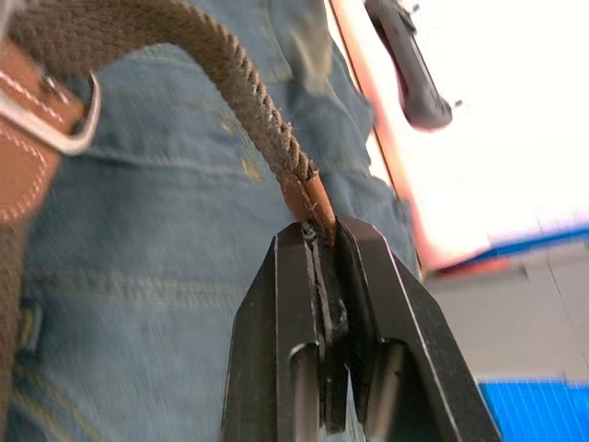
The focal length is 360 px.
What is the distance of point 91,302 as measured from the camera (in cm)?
15.0

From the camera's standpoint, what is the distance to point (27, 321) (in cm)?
13.2

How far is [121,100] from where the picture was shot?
0.186 meters

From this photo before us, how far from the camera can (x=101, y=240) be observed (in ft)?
0.533

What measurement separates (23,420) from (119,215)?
8.7cm

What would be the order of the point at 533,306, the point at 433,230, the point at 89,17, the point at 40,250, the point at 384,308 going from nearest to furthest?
1. the point at 384,308
2. the point at 89,17
3. the point at 40,250
4. the point at 533,306
5. the point at 433,230

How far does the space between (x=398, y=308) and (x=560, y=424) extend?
54.1 centimetres

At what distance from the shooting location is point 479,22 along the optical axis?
526 millimetres

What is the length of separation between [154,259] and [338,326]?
0.462ft

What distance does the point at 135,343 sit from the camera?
0.160m

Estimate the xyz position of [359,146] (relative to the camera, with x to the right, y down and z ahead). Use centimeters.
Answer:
(5.9, -6.2, 32.8)

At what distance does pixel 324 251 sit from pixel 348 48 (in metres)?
0.479

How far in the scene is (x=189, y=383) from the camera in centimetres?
17.5

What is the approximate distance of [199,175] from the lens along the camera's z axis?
0.217 m

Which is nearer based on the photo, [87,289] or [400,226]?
[87,289]

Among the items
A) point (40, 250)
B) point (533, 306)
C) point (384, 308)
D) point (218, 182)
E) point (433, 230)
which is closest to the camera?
point (384, 308)

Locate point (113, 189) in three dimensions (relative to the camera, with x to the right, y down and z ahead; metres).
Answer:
(-0.087, -0.013, 0.174)

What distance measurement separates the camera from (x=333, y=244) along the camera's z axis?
8.1 centimetres

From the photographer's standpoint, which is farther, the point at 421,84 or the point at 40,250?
the point at 421,84

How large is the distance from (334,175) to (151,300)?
0.175 metres

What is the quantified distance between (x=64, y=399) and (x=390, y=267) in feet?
0.443

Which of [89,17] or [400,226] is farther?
[400,226]

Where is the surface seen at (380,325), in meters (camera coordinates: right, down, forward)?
(0.014, 0.018, 0.058)
